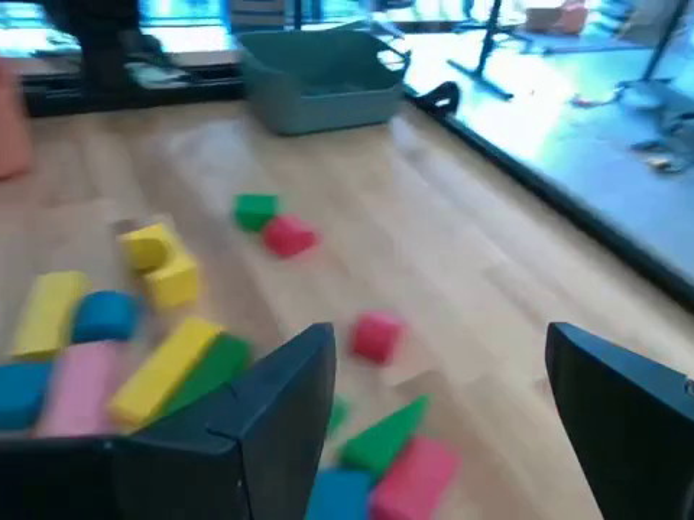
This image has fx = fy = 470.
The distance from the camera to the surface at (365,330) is 32.5 centimeters.
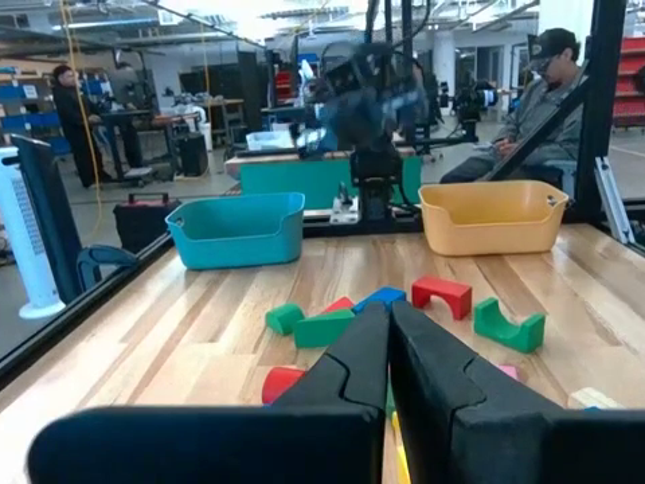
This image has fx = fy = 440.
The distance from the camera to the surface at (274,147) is 192.6 centimeters.
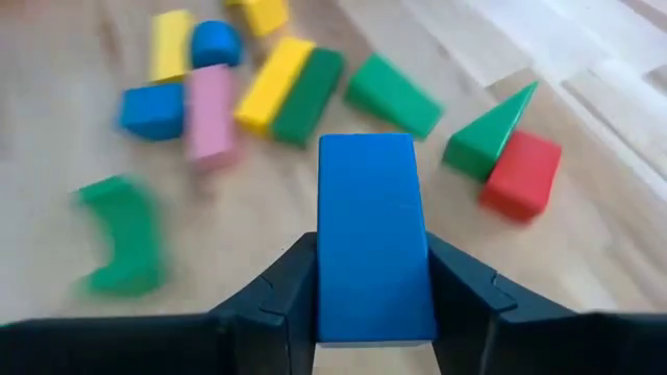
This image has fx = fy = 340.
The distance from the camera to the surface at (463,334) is 7.1 centimeters.
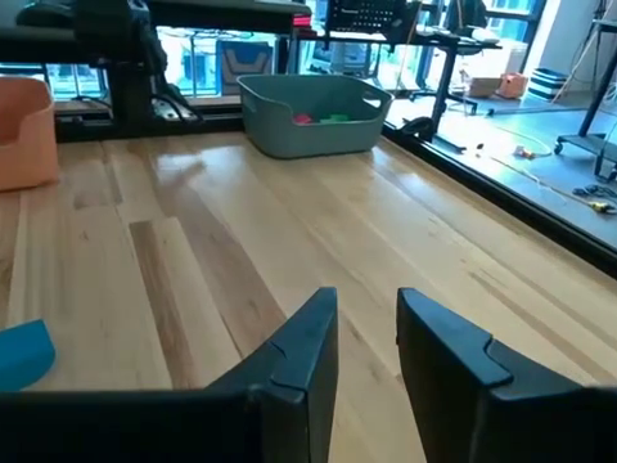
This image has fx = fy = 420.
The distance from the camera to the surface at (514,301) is 35.2 centimeters.
